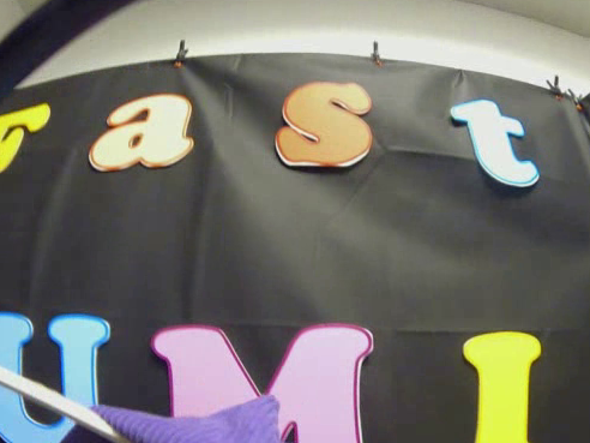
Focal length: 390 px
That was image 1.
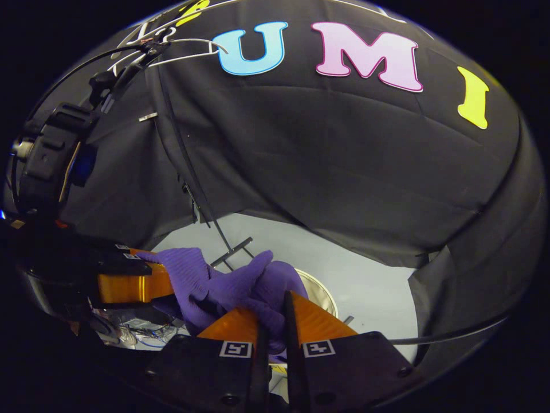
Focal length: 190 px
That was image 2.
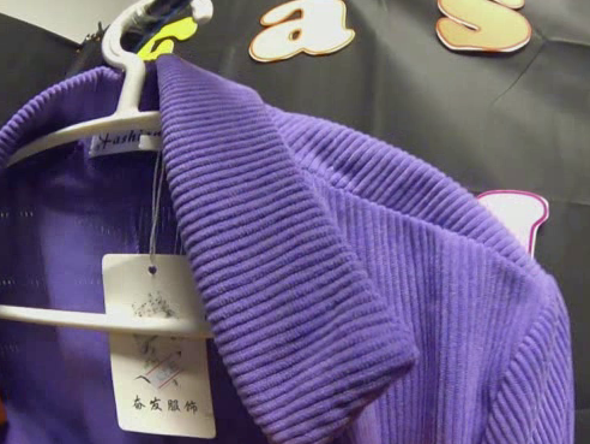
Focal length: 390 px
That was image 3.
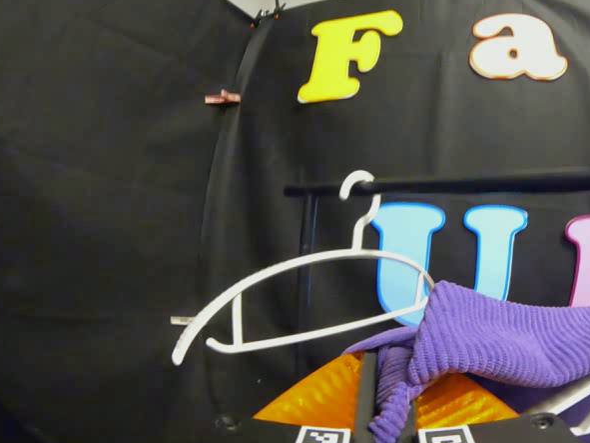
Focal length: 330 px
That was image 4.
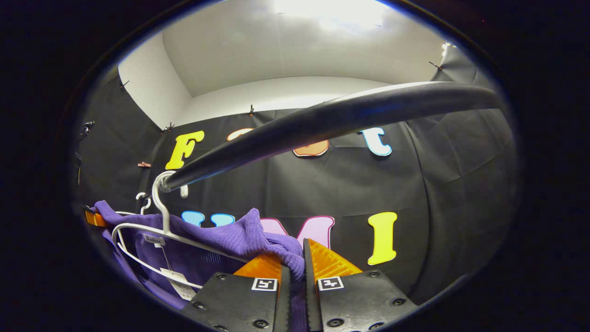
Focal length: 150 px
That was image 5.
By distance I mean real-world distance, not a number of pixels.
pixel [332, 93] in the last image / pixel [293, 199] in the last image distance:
164.8 cm
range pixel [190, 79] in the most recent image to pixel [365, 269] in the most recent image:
326.1 cm
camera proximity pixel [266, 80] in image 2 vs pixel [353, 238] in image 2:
pixel [266, 80] in image 2
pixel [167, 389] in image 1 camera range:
50.1 cm
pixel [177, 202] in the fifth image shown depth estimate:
59.1 cm
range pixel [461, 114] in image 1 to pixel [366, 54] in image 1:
35.5 cm
